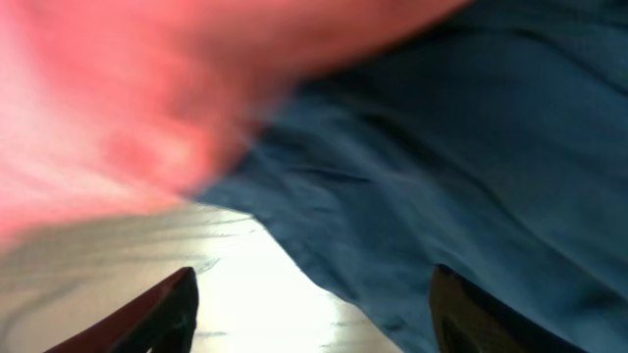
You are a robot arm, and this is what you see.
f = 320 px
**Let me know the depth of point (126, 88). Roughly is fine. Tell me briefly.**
From where the picture was taken, point (126, 88) is about 8 inches away.

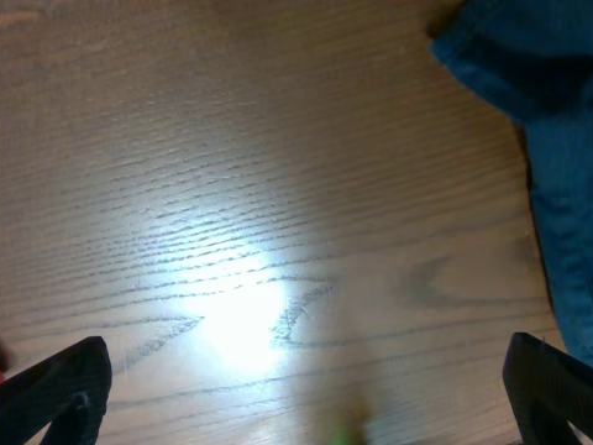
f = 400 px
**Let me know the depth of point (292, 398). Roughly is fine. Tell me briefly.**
From where the picture was taken, point (292, 398) is about 11 inches away.

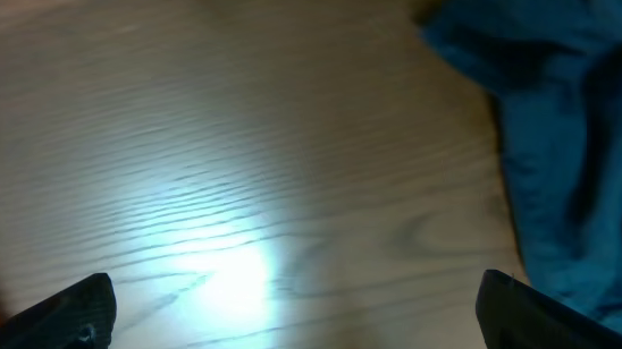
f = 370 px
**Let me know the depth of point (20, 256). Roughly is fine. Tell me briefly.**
From where the picture was taken, point (20, 256) is about 9 inches away.

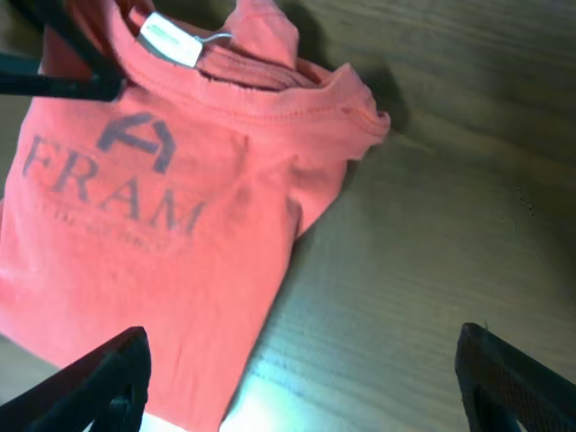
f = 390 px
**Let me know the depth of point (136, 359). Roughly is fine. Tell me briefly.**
From where the picture was taken, point (136, 359) is about 3 inches away.

